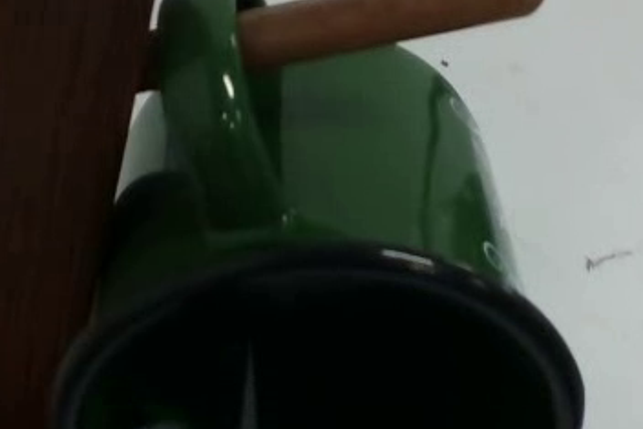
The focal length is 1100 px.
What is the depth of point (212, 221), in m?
0.165
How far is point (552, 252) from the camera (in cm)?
38.2
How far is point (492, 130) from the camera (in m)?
0.415
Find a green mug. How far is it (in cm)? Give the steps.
Pixel: (340, 185)
Endpoints: (116, 207), (550, 325)
Size in pixels = √((550 - 116)² + (325 - 207)²) = 450 px
True size ≈ 7.4 cm
Depth = focal length · true size / size in pixels = 1100 · 7.4 / 450 = 18.1 cm
